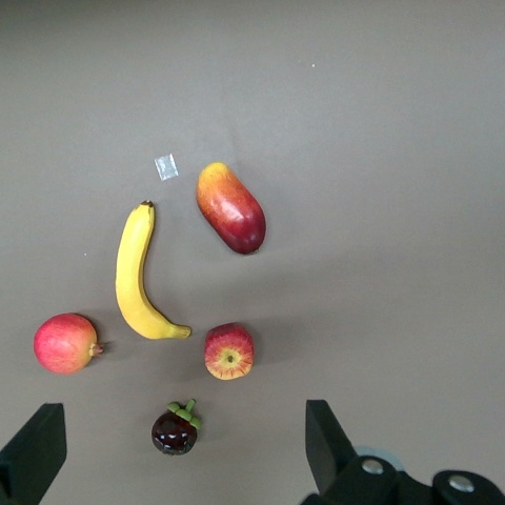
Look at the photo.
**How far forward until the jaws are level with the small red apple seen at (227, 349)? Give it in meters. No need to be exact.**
about 0.34 m

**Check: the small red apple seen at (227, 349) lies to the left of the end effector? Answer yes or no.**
no

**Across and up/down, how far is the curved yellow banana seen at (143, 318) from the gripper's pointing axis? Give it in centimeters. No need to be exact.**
left by 8 cm / down by 5 cm

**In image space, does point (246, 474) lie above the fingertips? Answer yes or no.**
no

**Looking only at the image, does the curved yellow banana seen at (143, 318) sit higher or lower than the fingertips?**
higher

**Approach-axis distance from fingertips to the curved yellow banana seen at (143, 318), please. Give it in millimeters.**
about 367 mm

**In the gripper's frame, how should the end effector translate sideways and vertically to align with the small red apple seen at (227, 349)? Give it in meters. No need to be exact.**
right by 0.03 m / down by 0.08 m

